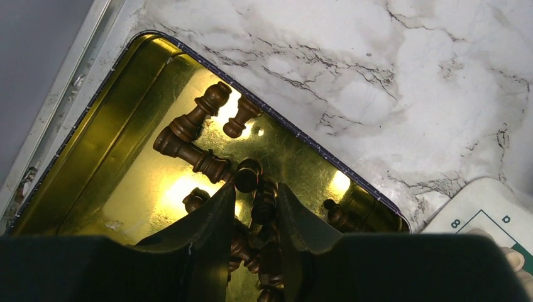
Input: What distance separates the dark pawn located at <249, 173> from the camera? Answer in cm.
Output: approx. 15.7 centimetres
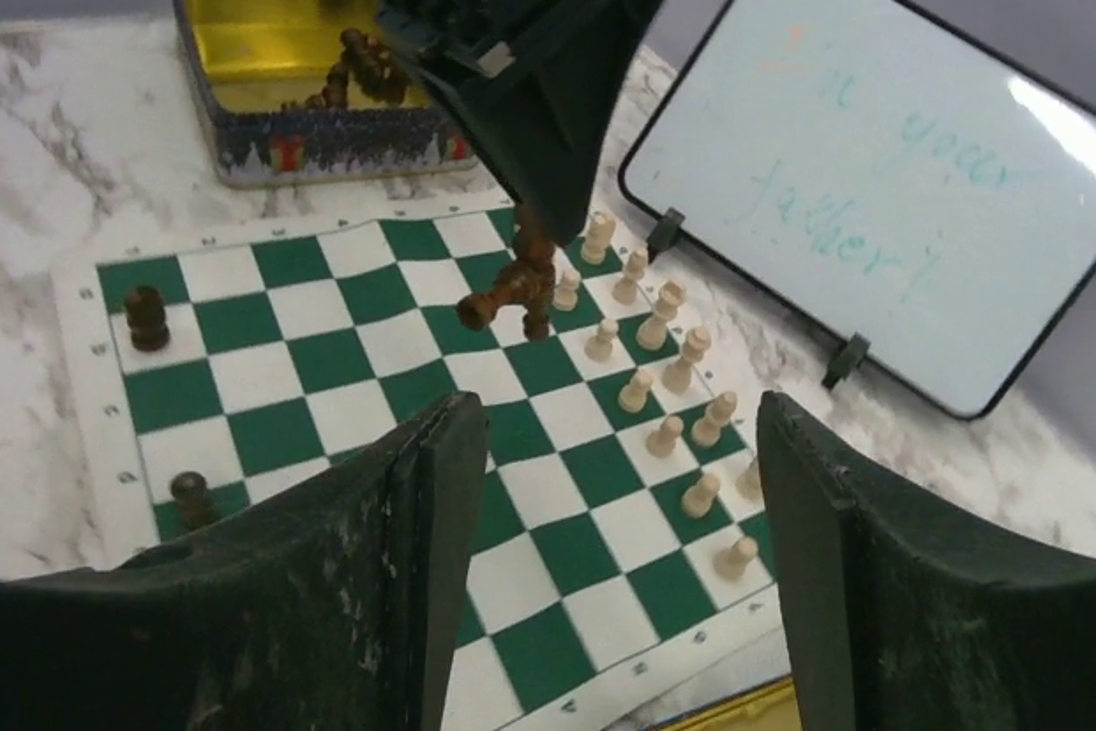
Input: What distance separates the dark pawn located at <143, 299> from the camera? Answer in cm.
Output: approx. 35.7 centimetres
